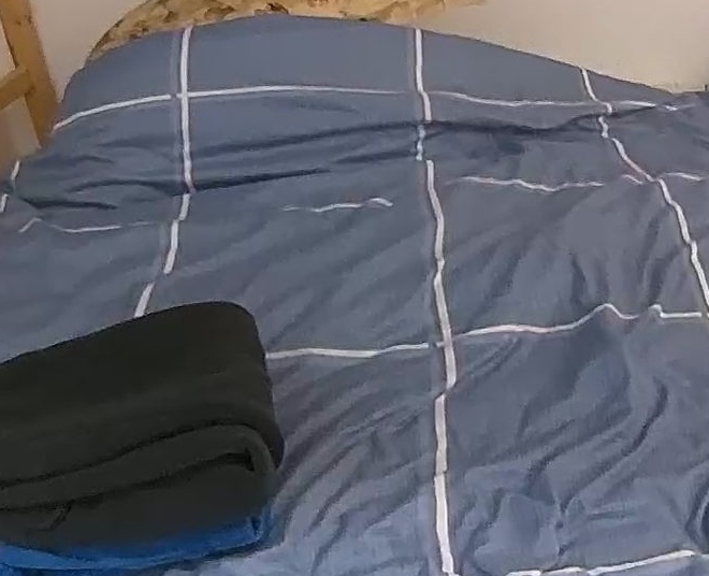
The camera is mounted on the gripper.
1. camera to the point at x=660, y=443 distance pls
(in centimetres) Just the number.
51.0
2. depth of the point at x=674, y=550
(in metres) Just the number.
0.422
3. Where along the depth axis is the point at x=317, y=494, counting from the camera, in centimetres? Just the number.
49.3
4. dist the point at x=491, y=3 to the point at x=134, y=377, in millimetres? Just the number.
1088
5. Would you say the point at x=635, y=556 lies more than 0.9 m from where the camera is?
no
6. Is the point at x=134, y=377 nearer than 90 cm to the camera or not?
yes
